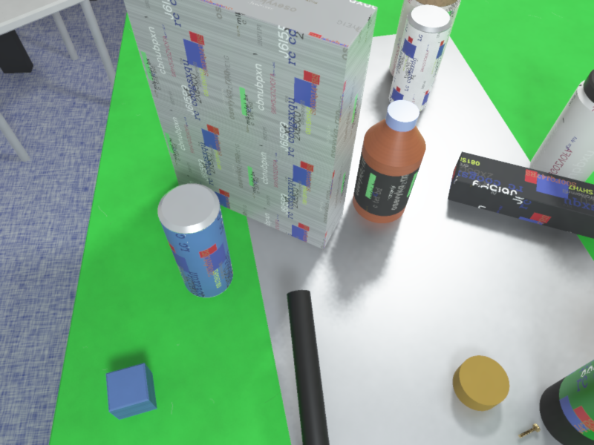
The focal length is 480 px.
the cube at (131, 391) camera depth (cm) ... 42.3
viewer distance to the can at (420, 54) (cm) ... 58.5
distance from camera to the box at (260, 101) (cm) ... 40.3
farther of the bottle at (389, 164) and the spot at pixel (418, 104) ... spot at pixel (418, 104)
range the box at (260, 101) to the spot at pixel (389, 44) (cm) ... 43.1
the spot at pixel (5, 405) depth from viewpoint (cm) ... 119.5
